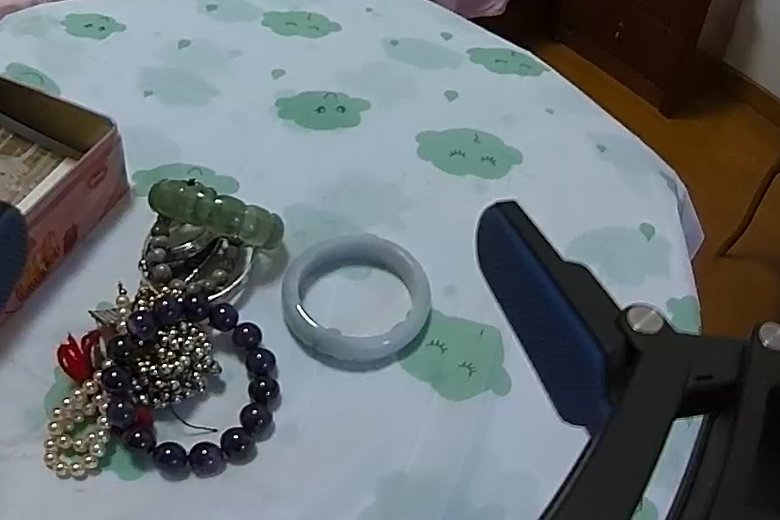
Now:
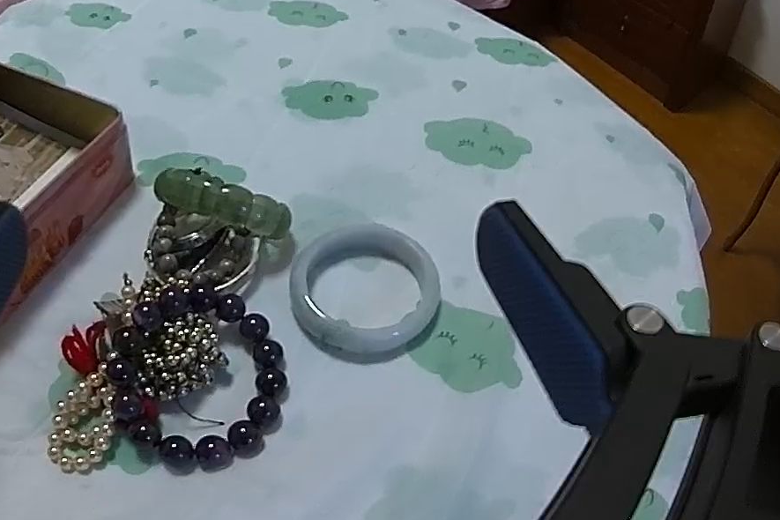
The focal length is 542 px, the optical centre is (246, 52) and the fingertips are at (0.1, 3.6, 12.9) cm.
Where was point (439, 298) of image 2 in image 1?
[429, 308]
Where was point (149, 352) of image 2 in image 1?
[143, 360]
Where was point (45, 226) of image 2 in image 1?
[40, 235]
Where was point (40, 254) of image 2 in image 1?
[36, 263]
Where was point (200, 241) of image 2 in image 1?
[194, 251]
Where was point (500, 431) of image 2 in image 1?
[490, 438]
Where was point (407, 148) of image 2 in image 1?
[399, 158]
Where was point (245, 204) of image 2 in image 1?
[238, 214]
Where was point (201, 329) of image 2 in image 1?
[194, 337]
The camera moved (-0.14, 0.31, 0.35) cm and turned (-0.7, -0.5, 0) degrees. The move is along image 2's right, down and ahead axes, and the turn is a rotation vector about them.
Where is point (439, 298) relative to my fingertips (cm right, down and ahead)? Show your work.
Same point in image 1: (429, 308)
Lens distortion: too large to triangulate
Estimated depth ≈ 23.3 cm
Right of the camera ≈ 9.4 cm
Down from the camera ≈ 12.1 cm
From the fingertips = (right, down, depth) - fingertips = (9.4, 12.1, 23.3) - (0.1, 3.6, 12.9) = (9.3, 8.5, 10.4) cm
If I closed now, would that point be between the fingertips? no
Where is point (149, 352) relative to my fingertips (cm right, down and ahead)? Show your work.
Same point in image 1: (143, 360)
Lens distortion: too large to triangulate
Estimated depth ≈ 19.8 cm
Right of the camera ≈ -4.0 cm
Down from the camera ≈ 12.5 cm
From the fingertips = (right, down, depth) - fingertips = (-4.0, 12.5, 19.8) - (0.1, 3.6, 12.9) = (-4.1, 8.9, 6.9) cm
If I closed now, would that point be between the fingertips? no
